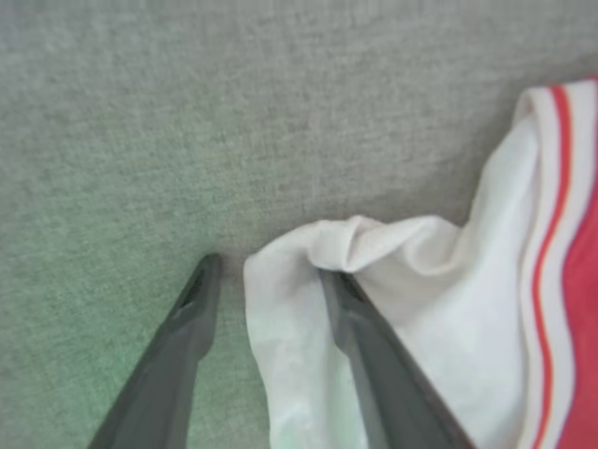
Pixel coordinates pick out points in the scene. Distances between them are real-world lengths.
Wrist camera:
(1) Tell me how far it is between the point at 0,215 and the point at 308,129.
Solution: 9.0 centimeters.
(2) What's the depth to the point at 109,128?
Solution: 7.6 centimeters.
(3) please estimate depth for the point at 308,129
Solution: 8.3 centimeters.
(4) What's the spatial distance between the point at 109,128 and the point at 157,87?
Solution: 1.7 centimeters.
